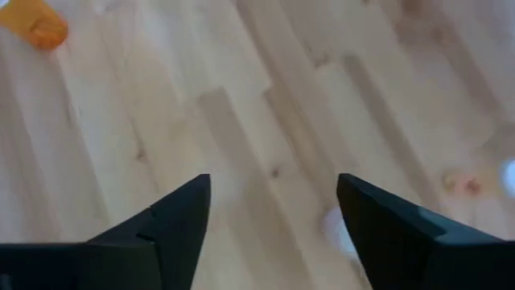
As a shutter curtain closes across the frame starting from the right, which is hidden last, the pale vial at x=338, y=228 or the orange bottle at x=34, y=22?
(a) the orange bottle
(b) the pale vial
a
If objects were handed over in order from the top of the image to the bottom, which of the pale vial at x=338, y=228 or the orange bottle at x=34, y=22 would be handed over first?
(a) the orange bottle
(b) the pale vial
a
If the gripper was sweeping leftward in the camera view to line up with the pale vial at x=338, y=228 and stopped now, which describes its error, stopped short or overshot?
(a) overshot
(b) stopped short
a
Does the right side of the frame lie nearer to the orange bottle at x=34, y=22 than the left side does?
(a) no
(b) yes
a
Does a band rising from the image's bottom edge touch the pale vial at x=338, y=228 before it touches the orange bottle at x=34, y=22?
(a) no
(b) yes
b
